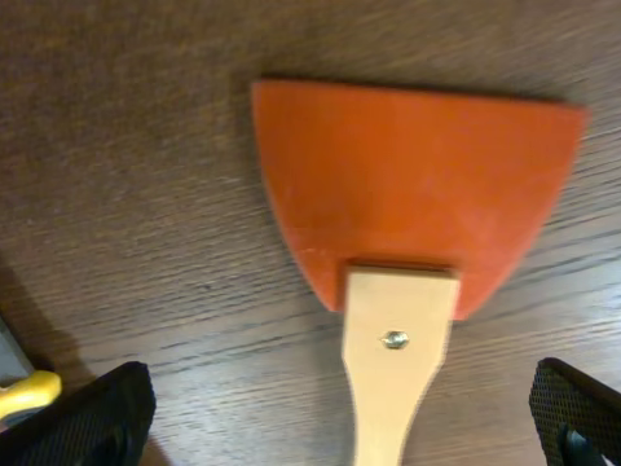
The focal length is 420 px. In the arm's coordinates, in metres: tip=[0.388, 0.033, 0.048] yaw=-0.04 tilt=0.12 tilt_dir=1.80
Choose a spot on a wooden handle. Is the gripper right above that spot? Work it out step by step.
Wooden handle: at (400, 298)
Spot straight below the gripper: (348, 294)
Offset right in the image ≈ 0.017 m
Offset up in the image ≈ 0.000 m
Image right, in the arm's axes = (cos(yaw), sin(yaw)) = (cos(-0.04), sin(-0.04)) = (0.999, -0.040)
Image up, in the arm's axes = (-sin(yaw), cos(yaw)) = (0.040, 0.999)
Move = offset right × image right + offset up × image up = 0.017 × (0.999, -0.040) + 0.000 × (0.040, 0.999) = (0.017, -0.001) m
New position = tip + move = (0.388, 0.033) + (0.017, -0.001) = (0.405, 0.032) m
Length of the move = √(0.017² + (-0.001)²) = 0.017 m
Lined up (within 0.02 m)? 0.017 < 0.02, so yes
